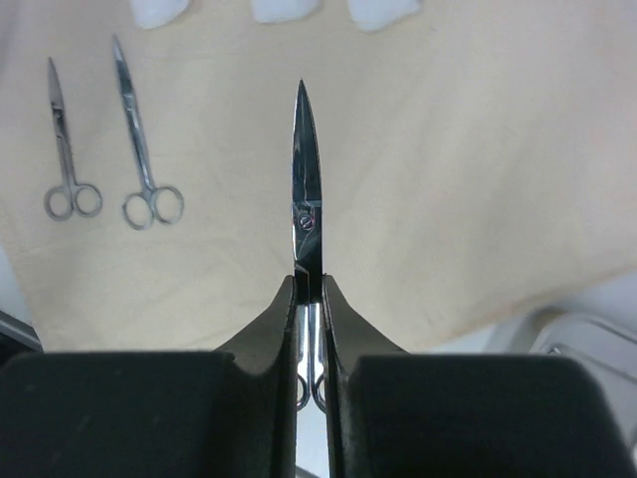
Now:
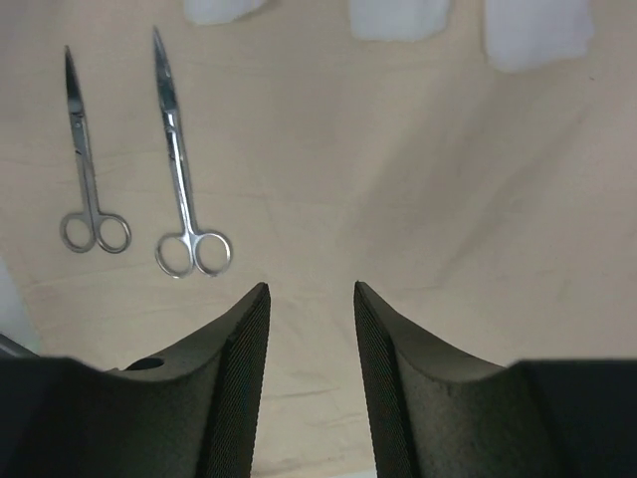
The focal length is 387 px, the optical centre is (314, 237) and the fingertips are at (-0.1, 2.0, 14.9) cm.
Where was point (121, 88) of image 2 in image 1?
[91, 83]
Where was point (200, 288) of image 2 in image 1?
[159, 237]
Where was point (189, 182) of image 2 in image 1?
[146, 149]
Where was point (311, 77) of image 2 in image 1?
[230, 56]
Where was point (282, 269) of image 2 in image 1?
[223, 211]
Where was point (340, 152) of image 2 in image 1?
[260, 110]
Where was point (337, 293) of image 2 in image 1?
[270, 225]
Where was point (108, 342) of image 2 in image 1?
[84, 298]
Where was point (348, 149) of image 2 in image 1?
[266, 107]
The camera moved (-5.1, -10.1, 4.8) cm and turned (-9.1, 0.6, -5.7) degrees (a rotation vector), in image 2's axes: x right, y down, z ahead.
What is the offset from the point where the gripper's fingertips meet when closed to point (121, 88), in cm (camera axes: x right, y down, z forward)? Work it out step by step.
In image 1: (91, 83)
Lens distortion: small
Corrected for the turn = (91, 83) rotated by (9.1, -0.6, 5.7) degrees = (87, -19)
Shift in y = -19 − 88 = -107 px
Pixels from centre = -19 − 237 = -256 px
Depth = (focal length × move down − pixels from centre × move ahead) ÷ shift = (387 × (-10.1) − (-256) × 4.8) ÷ (-107) = (-3908.7 − (-1228.8)) ÷ (-107) = -2679.9 ÷ (-107) = 25.0 cm
Right of the camera ≈ -12.6 cm
Down from the camera ≈ -9.8 cm
Offset = (right, down, depth) − fingertips = (-12.6, -9.8, 25.0) − (-0.1, 2.0, 14.9) = (-12.5, -11.8, 10.1) cm
Between the fingers? no
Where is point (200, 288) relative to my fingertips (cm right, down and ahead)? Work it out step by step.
In image 1: (159, 237)
Lens distortion: small
Corrected for the turn = (159, 237) rotated by (9.1, -0.6, 5.7) degrees = (156, 159)
Shift in y = 159 − 288 = -129 px
Pixels from centre = 159 − 237 = -78 px
Depth = (focal length × move down − pixels from centre × move ahead) ÷ shift = (387 × (-10.1) − (-78) × 4.8) ÷ (-129) = (-3908.7 − (-374.4)) ÷ (-129) = -3534.3 ÷ (-129) = 27.4 cm
Right of the camera = (x − centre x) × depth ÷ focal length = (200 − 314) × 27.4 ÷ 387 = -8.1 cm
Down from the camera = (y − centre y) × depth ÷ focal length = (288 − 237) × 27.4 ÷ 387 = 3.6 cm
Offset = (right, down, depth) − fingertips = (-8.1, 3.6, 27.4) − (-0.1, 2.0, 14.9) = (-8.0, 1.6, 12.5) cm
Between the fingers? no
